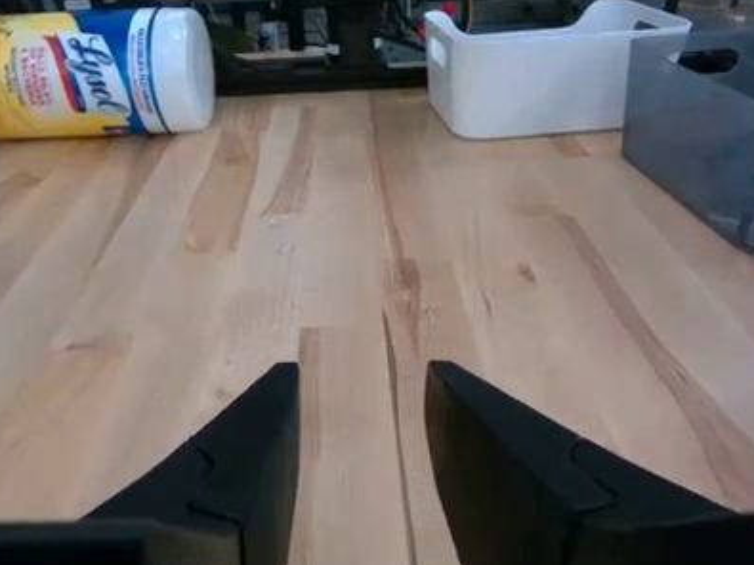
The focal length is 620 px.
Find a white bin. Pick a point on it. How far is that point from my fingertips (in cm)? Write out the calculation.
Where the fingertips would meet: at (376, 395), depth: about 10.9 cm
White bin: at (520, 83), depth: about 50.6 cm
Ahead = object depth - fingertip depth = 50.6 - 10.9 = 39.7 cm
Right of the fingertips: about 15.7 cm
Down from the fingertips: about -18.7 cm
Total distance = sqrt(ahead^2 + right^2 + down^2) = sqrt(39.7^2 + 15.7^2 + (-18.7)^2) = 46.6 cm
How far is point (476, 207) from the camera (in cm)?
42.6
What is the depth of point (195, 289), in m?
0.361
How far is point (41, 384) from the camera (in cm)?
29.8
